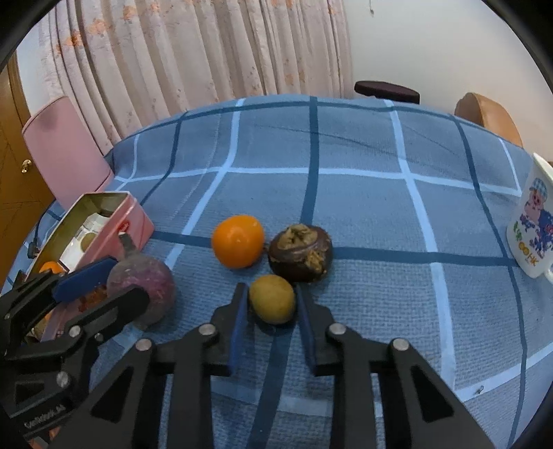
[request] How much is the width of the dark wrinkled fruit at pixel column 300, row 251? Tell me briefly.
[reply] roughly 4.0 cm
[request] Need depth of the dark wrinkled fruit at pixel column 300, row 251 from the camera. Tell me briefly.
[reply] Estimated at 12.3 cm.
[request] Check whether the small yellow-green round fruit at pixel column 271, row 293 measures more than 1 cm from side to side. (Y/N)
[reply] Y
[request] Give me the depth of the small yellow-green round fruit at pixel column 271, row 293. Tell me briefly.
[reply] 11.0 cm.
